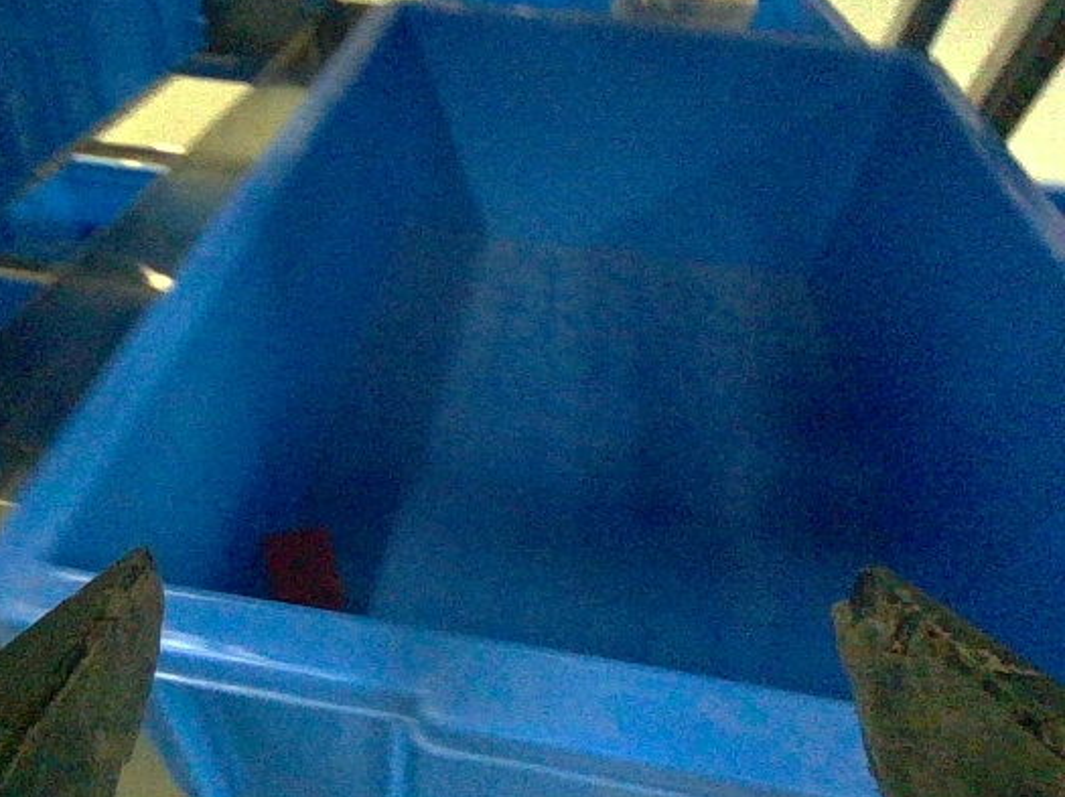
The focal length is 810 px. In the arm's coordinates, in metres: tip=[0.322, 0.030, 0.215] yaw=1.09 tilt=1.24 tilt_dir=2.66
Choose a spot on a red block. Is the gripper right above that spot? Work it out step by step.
Red block: at (305, 564)
Spot straight below the gripper: below the picture
Gap right in the picture: about -0.065 m
Gap up in the picture: about 0.133 m
Picture right, in the arm's axes = (cos(yaw), sin(yaw)) = (cos(1.09), sin(1.09)) = (0.462, 0.887)
Picture up, in the arm's axes = (-sin(yaw), cos(yaw)) = (-0.887, 0.462)
Move = gap right * picture right + gap up * picture up = -0.065 * (0.462, 0.887) + 0.133 * (-0.887, 0.462) = (-0.148, 0.004) m
Goal = tip + move = (0.322, 0.030) + (-0.148, 0.004) = (0.174, 0.034) m
Distance to move = sqrt((-0.148)^2 + 0.004^2) = 0.148 m
Lined up (within 0.02 m)? 0.148 >= 0.02, so no
